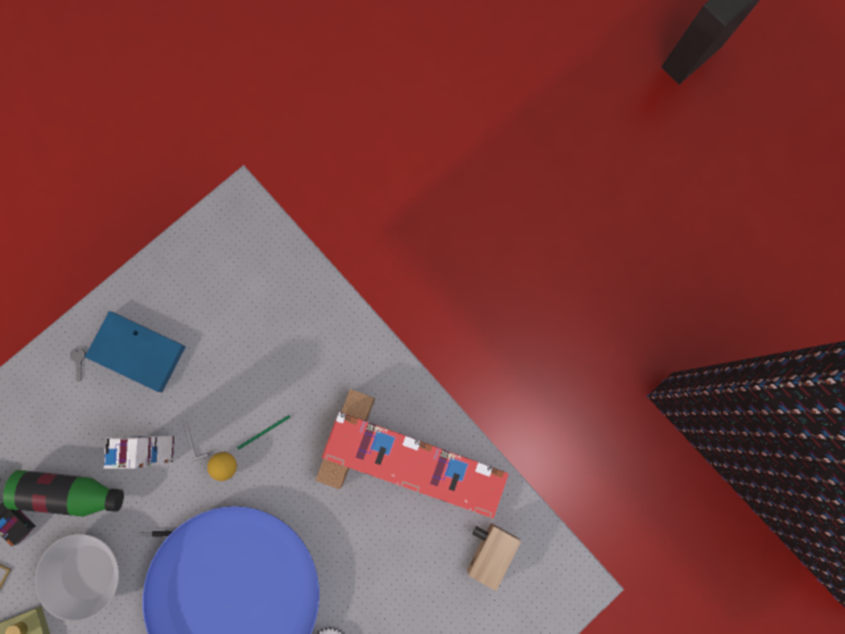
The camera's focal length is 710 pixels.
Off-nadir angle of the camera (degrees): 8 deg
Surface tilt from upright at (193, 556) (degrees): 90 deg
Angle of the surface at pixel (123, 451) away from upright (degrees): 90 deg
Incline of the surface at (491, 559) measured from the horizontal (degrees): 0 deg
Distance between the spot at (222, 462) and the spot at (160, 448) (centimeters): 8.3 cm
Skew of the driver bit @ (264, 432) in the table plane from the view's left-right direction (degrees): 32 deg
